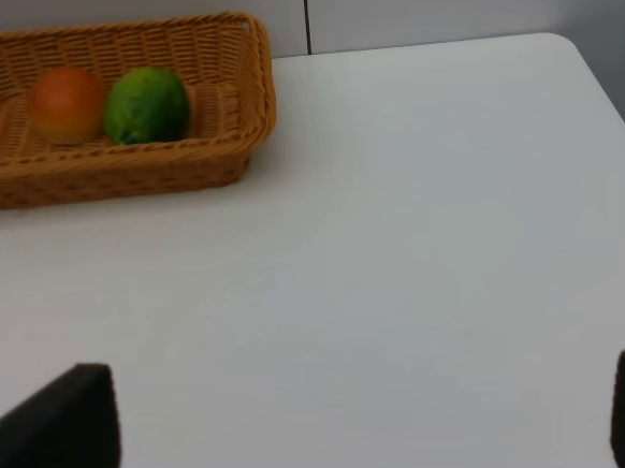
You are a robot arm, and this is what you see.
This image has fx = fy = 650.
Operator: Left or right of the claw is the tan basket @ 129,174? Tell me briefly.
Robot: For the tan basket @ 129,174, it's left.
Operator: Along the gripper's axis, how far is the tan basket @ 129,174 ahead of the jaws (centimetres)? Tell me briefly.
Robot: Roughly 36.5 cm.
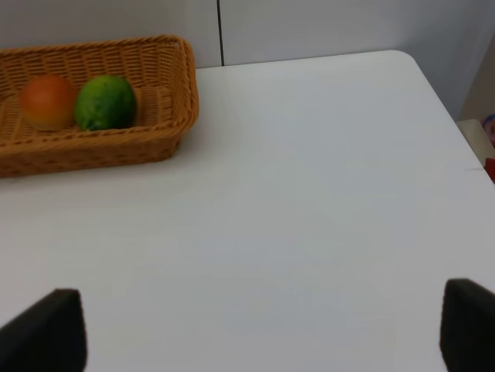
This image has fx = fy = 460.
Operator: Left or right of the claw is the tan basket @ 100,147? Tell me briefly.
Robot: For the tan basket @ 100,147, it's left.
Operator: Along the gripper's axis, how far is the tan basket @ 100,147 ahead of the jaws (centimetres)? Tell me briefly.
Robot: Roughly 34.8 cm.
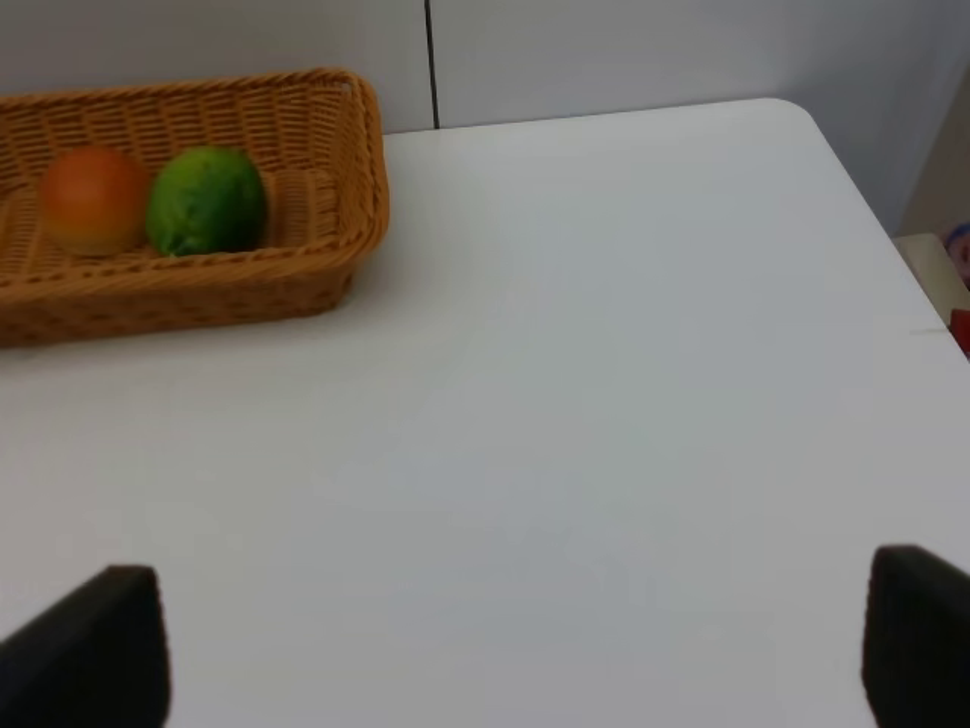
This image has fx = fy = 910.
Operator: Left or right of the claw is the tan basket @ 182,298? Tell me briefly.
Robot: For the tan basket @ 182,298, it's left.
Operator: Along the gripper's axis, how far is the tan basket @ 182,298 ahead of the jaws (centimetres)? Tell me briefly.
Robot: Roughly 36.5 cm.
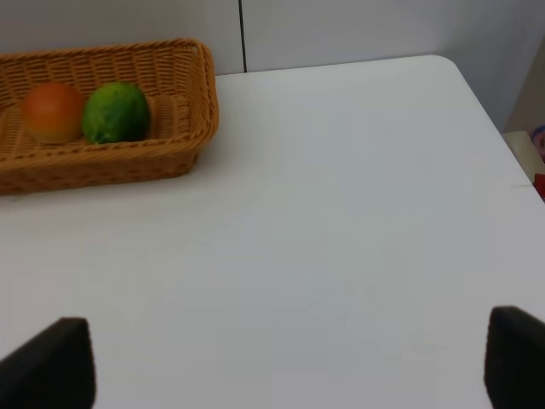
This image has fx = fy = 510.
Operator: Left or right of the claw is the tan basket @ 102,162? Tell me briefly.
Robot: For the tan basket @ 102,162, it's left.
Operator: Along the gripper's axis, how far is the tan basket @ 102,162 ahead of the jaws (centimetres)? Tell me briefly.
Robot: Roughly 34.5 cm.
